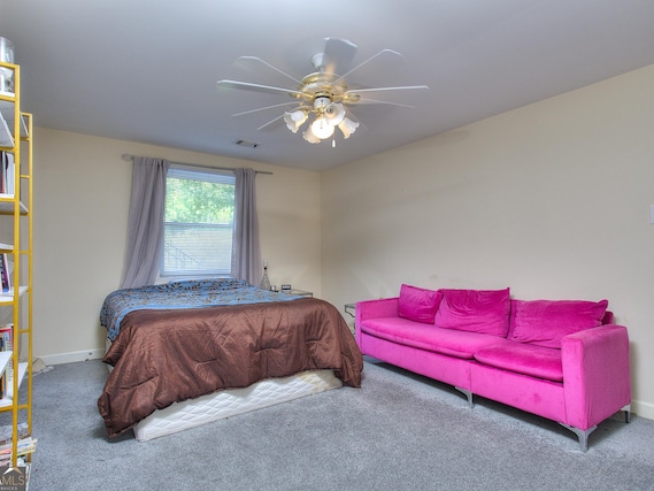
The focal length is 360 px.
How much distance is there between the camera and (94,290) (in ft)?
12.5

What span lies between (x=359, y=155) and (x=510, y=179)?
1.99m

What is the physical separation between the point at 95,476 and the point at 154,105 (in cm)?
266

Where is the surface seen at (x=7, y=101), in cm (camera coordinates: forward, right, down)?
(154, -139, -62)

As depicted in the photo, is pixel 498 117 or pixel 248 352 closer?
pixel 248 352

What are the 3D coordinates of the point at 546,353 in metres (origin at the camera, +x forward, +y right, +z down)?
(2.40, 1.44, 0.71)

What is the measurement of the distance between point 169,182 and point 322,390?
302 cm

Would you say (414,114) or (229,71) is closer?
(229,71)

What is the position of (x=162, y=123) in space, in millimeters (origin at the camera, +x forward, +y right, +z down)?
(3466, -1592, -1179)

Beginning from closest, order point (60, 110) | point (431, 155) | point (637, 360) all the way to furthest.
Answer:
point (637, 360)
point (60, 110)
point (431, 155)

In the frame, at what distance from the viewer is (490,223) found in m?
3.38

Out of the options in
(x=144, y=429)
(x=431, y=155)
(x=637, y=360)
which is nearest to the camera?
(x=144, y=429)

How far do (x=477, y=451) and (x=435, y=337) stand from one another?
3.20 feet

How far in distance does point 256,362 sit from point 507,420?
5.67 feet

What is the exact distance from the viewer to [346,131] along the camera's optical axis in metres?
2.45

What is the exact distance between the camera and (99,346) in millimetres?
3826

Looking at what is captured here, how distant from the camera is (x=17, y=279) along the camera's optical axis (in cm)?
159

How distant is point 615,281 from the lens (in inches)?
103

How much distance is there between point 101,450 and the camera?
202cm

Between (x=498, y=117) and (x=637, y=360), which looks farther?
(x=498, y=117)

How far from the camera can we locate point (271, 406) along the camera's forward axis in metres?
2.64

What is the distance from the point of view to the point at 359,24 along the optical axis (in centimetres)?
199

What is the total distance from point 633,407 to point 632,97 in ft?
7.03
